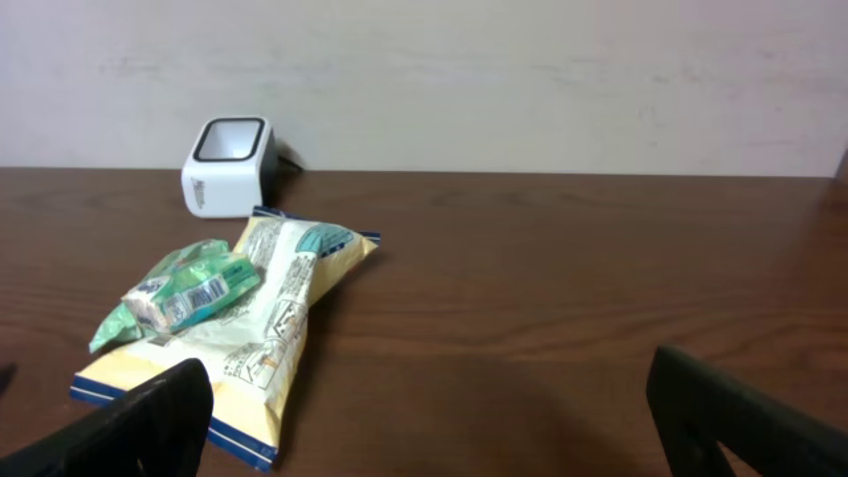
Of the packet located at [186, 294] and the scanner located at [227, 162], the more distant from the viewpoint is the scanner.
